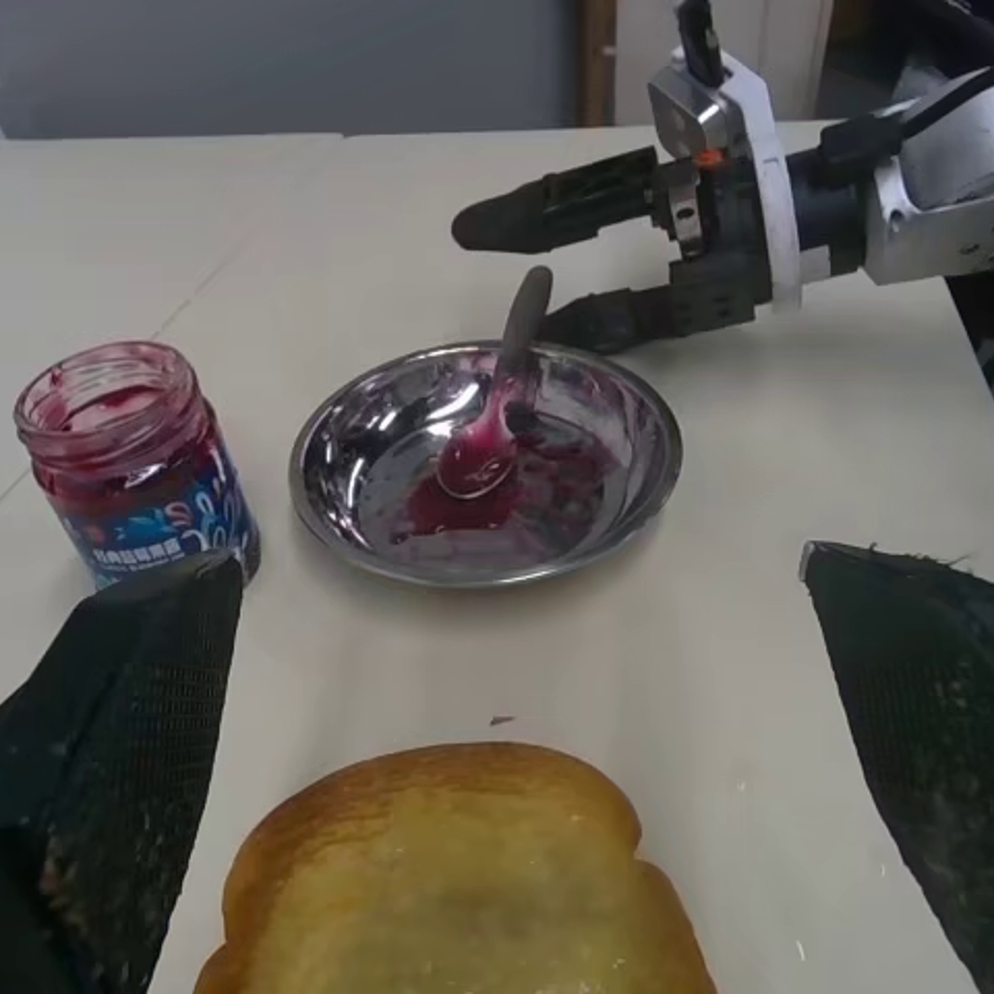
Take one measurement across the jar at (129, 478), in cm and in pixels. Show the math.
True span: about 5.2 cm
Edge pixels: (54, 507), (223, 444)
Span in pixels = sqrt((223 - 54)^2 + (507 - 444)^2) = 180 px
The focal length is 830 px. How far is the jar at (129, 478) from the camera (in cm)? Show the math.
Distance = focal length * true span / span in pixels = 830 * 5.2 / 180 = 24.0 cm
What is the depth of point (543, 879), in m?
0.18
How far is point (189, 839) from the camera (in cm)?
8.0
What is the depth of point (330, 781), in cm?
20.8
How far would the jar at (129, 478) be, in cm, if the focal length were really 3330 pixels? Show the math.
Distance = focal length * true span / span in pixels = 3330 * 5.2 / 180 = 96.2 cm
